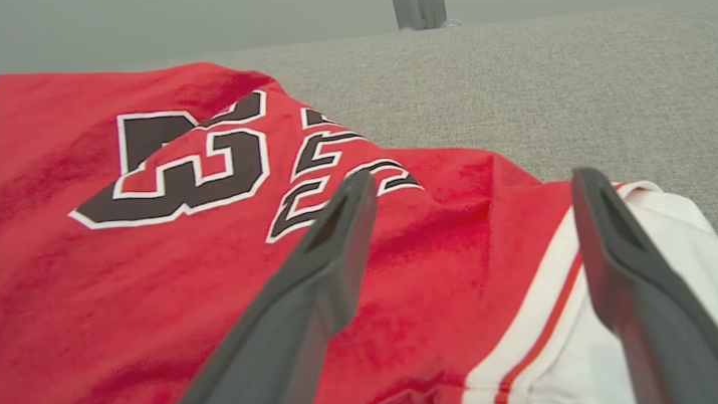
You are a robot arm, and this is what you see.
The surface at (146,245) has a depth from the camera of 0.216 metres.
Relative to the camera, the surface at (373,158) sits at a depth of 0.212 metres.
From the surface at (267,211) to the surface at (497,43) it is 0.227 metres.
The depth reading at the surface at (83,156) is 0.251 metres.
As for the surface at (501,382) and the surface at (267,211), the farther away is the surface at (267,211).
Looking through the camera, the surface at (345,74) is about 0.351 metres away.
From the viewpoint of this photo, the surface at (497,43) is 0.348 metres away.
